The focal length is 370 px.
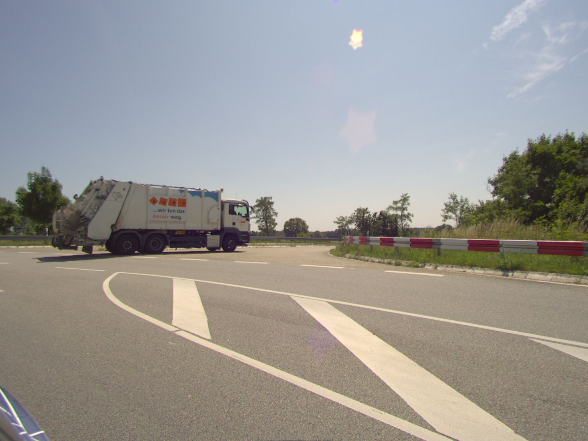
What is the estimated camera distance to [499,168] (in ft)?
101

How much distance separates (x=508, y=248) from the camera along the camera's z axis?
9289mm

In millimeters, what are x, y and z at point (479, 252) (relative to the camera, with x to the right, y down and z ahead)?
(5470, 921, 10778)

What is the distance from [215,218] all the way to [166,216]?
9.21ft

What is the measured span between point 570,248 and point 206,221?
52.8 ft

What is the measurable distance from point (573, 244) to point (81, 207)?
58.8 ft

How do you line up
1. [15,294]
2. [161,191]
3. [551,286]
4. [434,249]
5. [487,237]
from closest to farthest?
[551,286]
[15,294]
[434,249]
[487,237]
[161,191]

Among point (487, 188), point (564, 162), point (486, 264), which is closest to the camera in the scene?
point (486, 264)

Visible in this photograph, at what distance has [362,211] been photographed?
57818 mm

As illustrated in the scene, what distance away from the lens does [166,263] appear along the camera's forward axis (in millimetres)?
13787

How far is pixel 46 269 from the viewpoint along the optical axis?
12656 mm

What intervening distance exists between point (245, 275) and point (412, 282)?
4446 mm

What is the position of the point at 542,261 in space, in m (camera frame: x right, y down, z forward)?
(5.92, 0.94, 8.67)

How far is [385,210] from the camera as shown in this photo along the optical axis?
6606cm

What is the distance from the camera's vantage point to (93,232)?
16.8 meters

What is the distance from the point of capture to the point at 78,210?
54.0 ft

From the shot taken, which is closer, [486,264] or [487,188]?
[486,264]

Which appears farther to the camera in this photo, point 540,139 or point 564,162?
point 540,139

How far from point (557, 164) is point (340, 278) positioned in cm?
2461

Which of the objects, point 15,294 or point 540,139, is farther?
point 540,139

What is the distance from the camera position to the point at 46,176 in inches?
1391

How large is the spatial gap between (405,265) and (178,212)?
12.3 meters

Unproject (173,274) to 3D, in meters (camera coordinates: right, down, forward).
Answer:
(-3.47, 1.51, 10.61)
